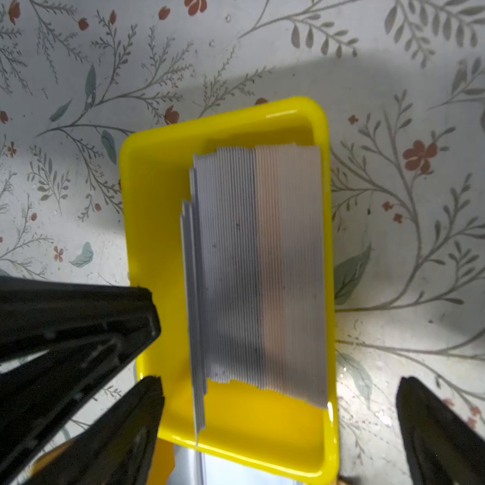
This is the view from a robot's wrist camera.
- distance from camera to the yellow tray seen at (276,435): 0.119 metres
- lateral and vertical gripper move to the yellow tray: Left by 0.001 metres / down by 0.039 metres
